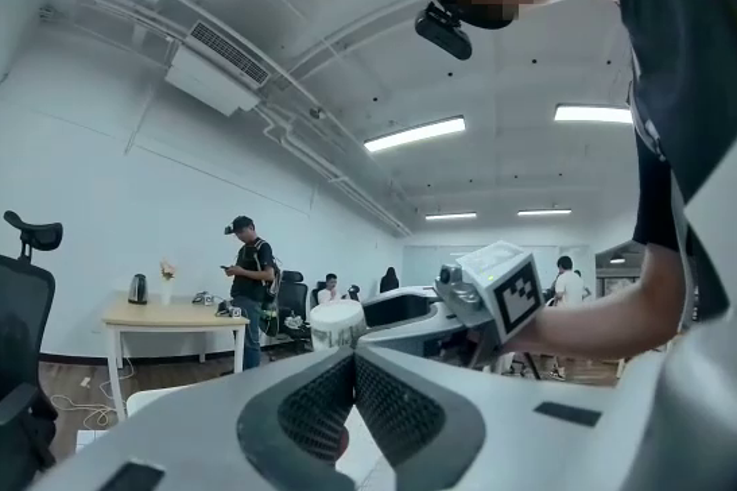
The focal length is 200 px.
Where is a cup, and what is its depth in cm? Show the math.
Position in the image: (336, 323)
Endpoints: (310, 328), (363, 319)
Size in pixels = sqrt((363 - 310)**2 + (328 - 319)**2) = 54 px
Actual size ~ 5.2 cm
Distance from the camera = focal length * actual size / size in pixels = 200 * 5.2 / 54 = 19.3 cm
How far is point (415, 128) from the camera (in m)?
2.080
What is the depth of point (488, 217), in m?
5.196
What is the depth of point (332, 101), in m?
2.764
